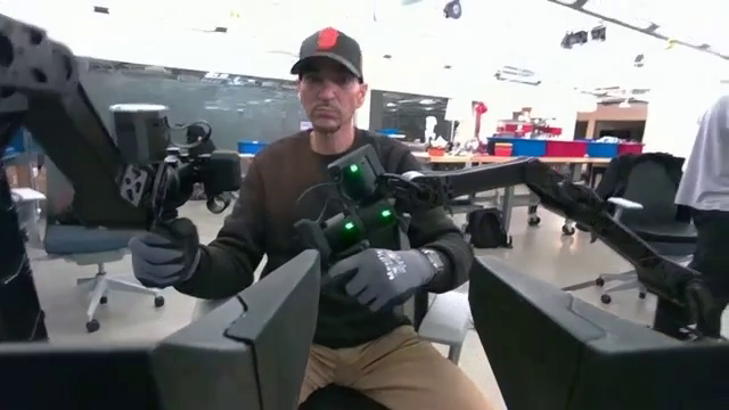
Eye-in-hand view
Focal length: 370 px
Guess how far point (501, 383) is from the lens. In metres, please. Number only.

0.09

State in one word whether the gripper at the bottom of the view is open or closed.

Open

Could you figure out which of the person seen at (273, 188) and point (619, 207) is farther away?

point (619, 207)

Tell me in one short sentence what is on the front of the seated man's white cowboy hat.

He is actually wearing a dark baseball cap, with a red emblem on the front.

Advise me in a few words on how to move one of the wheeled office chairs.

Roll it gently by the backrest.

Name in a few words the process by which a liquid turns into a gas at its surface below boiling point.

Evaporation

